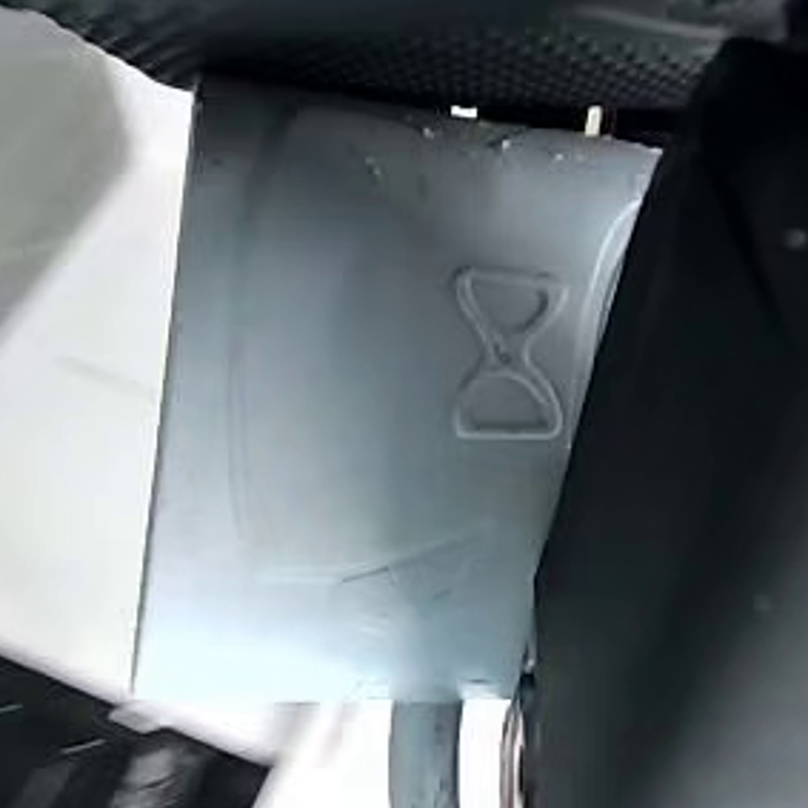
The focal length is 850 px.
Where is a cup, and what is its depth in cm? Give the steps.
Pixel: (352, 455)
Edge pixels: (360, 694), (428, 112)
Size in pixels = √((428 − 360)² + (694 − 112)²) = 586 px
Real size ≈ 5.9 cm
Distance = focal length × real size ÷ size in pixels = 850 × 5.9 ÷ 586 = 8.6 cm
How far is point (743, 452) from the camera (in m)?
0.052
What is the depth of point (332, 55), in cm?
7.3
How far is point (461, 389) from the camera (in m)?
0.085
